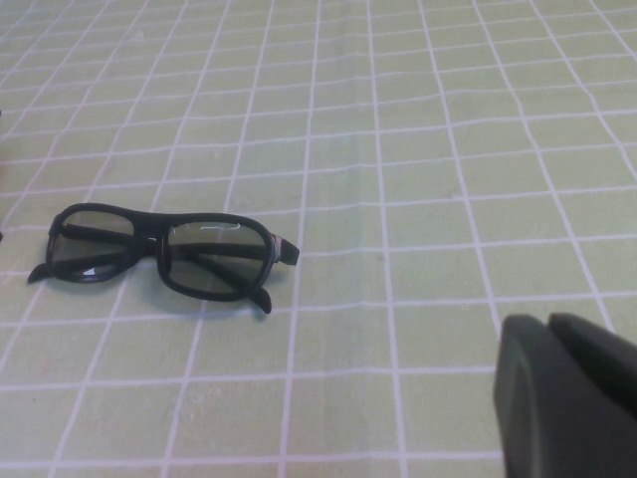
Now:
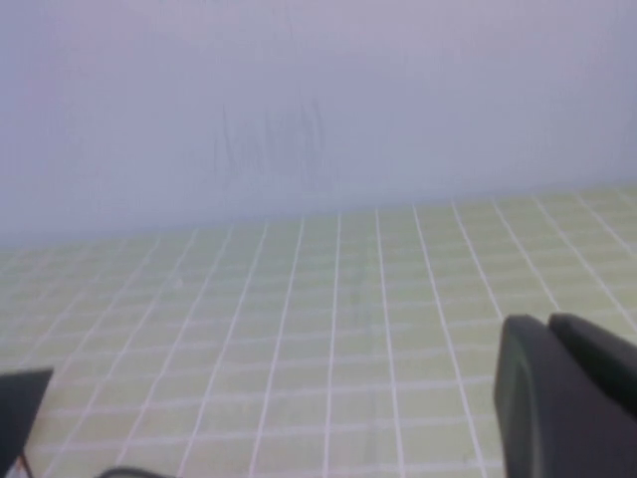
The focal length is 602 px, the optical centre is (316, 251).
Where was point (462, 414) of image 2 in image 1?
[449, 156]
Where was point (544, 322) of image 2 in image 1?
[546, 63]
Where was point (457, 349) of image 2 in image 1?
[448, 94]
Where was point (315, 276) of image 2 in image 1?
[293, 26]
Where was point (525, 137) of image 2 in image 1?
out of view
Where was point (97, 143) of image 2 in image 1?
out of view
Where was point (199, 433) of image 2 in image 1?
[169, 179]
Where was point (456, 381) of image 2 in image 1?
[444, 126]
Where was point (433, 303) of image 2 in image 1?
[424, 50]
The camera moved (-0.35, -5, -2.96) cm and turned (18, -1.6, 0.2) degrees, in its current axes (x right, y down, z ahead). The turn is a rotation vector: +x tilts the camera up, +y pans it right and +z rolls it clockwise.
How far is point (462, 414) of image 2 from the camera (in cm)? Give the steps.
In image 1: (449, 156)
Lens distortion: small
Corrected for the turn = (449, 156) rotated by (-18, 1.6, -0.2) degrees = (467, 346)
Shift in y = 346 - 414 = -68 px
Pixels from centre = 346 - 251 = 95 px
Depth = (focal length · move down - pixels from centre · move ahead) / shift = (602 · (-5) - 95 · (-2.96)) / (-68) = (-3010 - (-281.2)) / (-68) = -2728.8 / (-68) = 40.1 cm
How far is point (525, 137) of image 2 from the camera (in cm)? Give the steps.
In image 1: out of view, so can't triangulate
Depth by eye ≈ 71.7 cm
